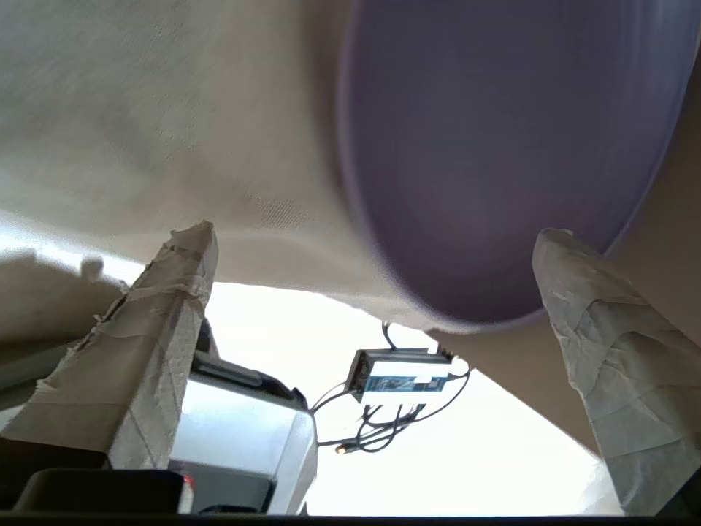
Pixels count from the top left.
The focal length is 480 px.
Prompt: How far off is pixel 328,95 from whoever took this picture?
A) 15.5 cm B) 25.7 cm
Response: A)

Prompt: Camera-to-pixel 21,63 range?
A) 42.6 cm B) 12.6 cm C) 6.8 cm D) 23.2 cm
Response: B)

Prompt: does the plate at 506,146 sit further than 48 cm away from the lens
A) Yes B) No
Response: B)

